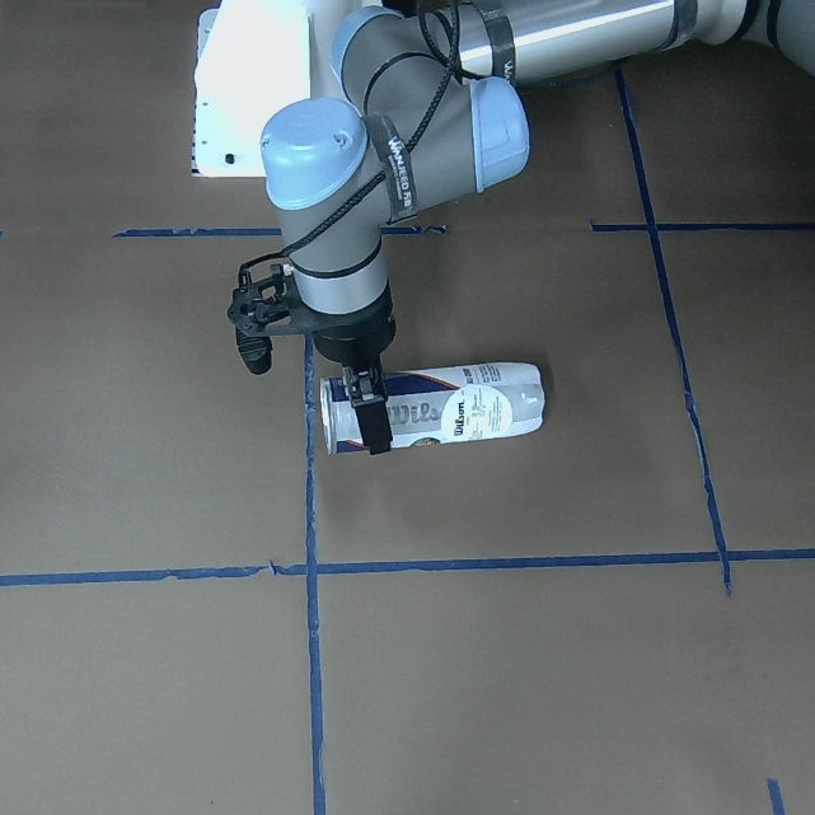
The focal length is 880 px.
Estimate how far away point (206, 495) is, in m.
0.86
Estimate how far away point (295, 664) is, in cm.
79.6
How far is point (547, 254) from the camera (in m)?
1.00
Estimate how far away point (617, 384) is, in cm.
93.0
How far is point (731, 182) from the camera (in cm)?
105.7
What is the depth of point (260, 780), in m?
0.75
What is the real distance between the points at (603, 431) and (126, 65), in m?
0.73
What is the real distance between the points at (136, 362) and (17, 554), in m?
0.23
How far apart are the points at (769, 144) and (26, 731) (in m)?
1.05
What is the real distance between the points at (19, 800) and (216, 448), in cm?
36.0
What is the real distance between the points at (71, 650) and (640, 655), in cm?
52.0
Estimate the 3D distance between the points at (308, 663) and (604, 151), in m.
0.71
